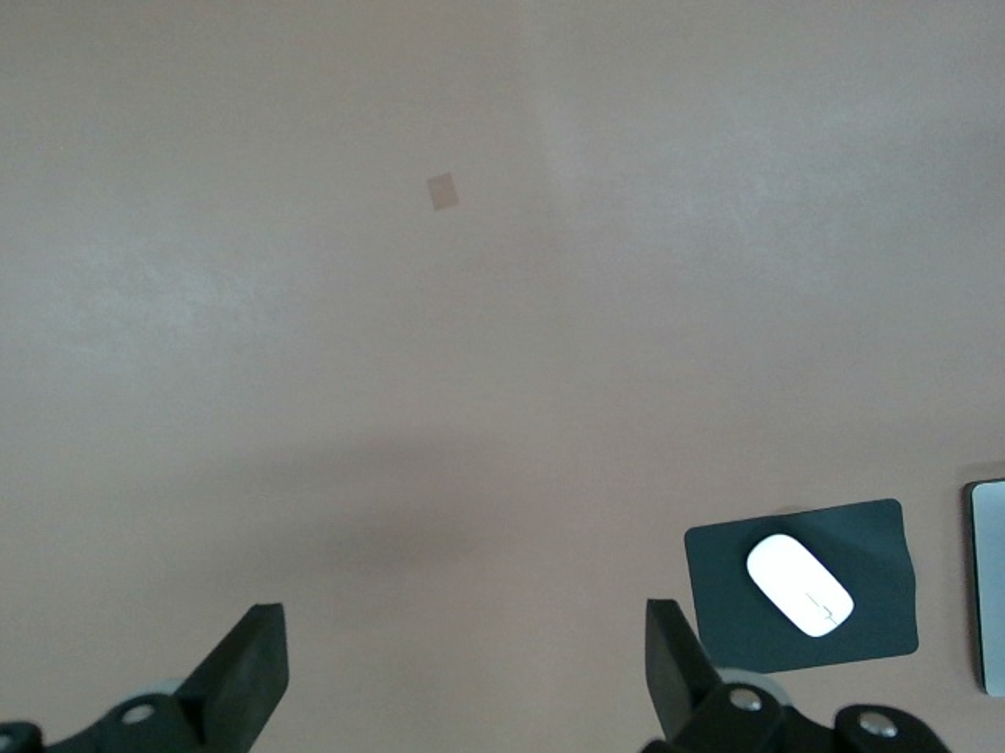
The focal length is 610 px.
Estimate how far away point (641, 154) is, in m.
0.55
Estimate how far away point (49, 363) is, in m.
0.61
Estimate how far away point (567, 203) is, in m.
0.56
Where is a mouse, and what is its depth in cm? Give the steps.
Position in the image: (801, 587)
Edge pixels: (757, 543), (839, 625)
Span in pixels = √((839 − 757)² + (625 − 543)²) = 116 px
Physical span ≈ 11.1 cm
Distance from the camera = focal length × physical span ÷ span in pixels = 610 × 11.1 ÷ 116 = 58.4 cm
